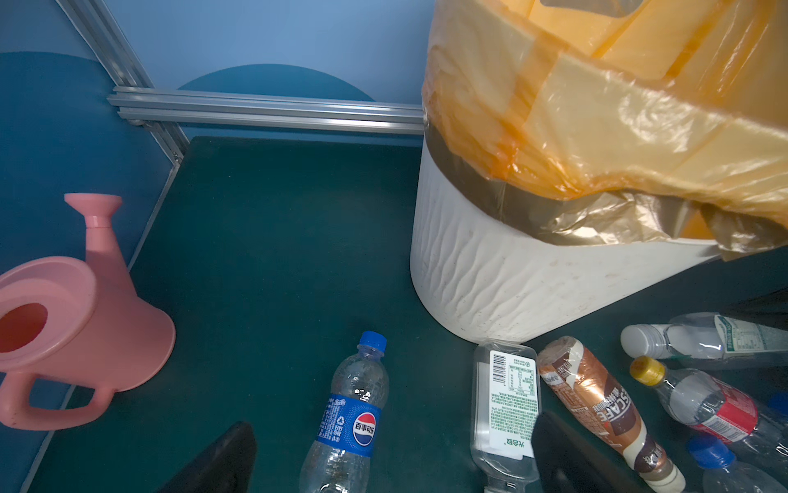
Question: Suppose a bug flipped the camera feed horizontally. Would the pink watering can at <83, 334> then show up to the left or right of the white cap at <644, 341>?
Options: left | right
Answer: right

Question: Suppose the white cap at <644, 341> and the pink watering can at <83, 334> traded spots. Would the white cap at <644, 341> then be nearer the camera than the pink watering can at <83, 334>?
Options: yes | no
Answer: yes

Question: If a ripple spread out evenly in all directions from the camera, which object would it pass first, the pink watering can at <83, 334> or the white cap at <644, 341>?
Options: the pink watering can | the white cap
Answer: the pink watering can

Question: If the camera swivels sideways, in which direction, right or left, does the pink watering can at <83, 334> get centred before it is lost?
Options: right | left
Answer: left

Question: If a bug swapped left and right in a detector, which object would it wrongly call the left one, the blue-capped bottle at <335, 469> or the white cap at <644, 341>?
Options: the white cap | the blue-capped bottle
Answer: the white cap

